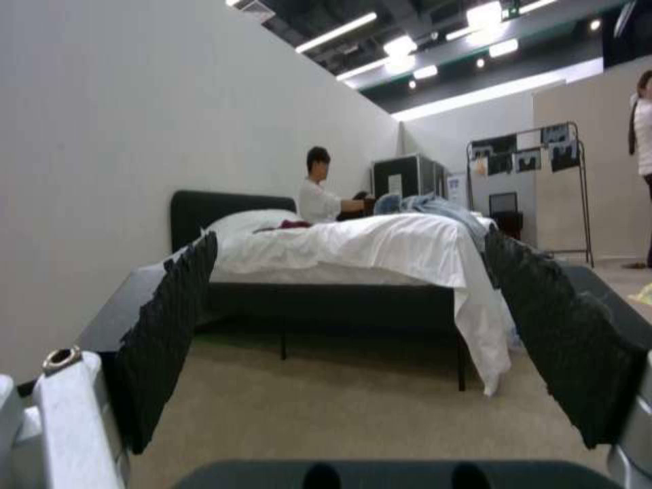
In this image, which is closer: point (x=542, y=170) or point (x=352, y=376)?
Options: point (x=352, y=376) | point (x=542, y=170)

point (x=352, y=376)

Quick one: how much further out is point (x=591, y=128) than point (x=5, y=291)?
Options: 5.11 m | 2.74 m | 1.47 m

2.74 m

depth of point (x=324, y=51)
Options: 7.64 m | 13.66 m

7.64 m

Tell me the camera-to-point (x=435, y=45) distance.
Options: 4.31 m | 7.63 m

7.63 m

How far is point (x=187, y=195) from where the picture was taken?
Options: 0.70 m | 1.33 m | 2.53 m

2.53 m

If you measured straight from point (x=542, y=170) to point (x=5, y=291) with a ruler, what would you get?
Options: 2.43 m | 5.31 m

5.31 m

